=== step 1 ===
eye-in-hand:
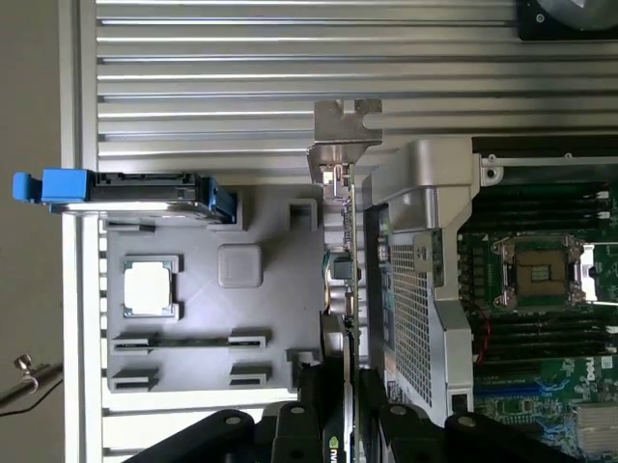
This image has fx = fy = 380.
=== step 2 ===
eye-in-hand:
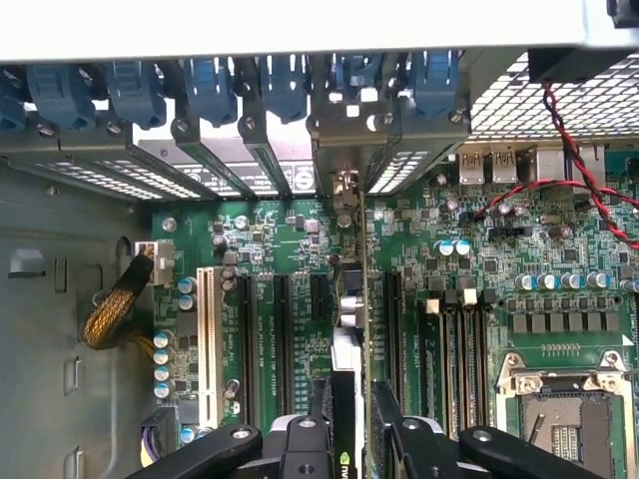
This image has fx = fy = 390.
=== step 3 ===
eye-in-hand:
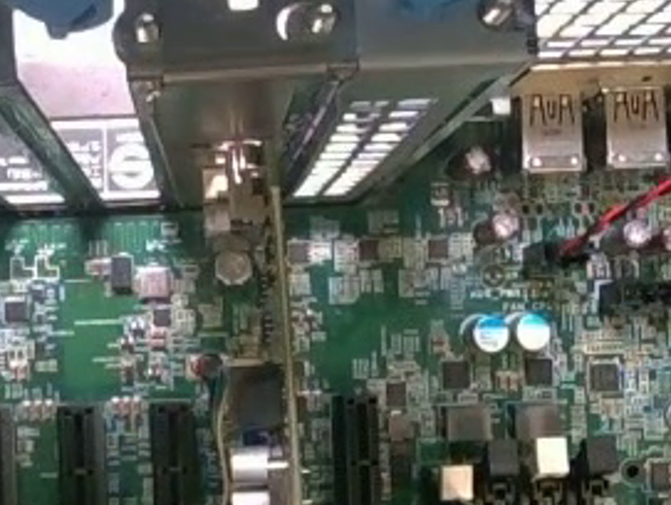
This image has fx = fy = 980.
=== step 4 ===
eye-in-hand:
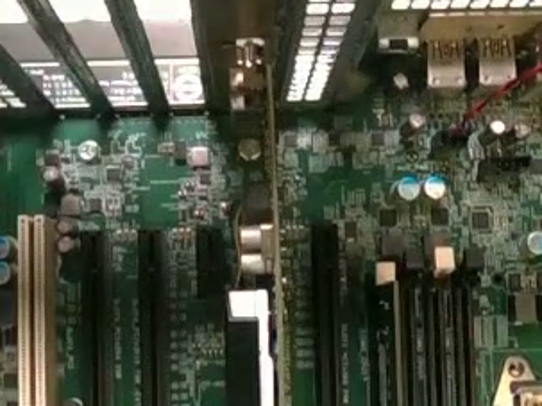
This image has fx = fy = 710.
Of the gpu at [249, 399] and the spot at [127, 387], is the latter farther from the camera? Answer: yes
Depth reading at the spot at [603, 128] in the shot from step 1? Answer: 42.1 cm.
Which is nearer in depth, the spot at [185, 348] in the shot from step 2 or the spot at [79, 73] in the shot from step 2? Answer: The spot at [79, 73] in the shot from step 2 is the nearer one.
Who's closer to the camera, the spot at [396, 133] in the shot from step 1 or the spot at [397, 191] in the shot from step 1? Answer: It looks like the spot at [397, 191] in the shot from step 1 is nearer.
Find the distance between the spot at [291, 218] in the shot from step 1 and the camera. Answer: Roughly 38.1 cm from the viewpoint.
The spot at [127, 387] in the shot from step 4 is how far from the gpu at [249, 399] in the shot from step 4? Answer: 7.8 cm
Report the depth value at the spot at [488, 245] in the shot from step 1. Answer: Close to 38.6 cm.
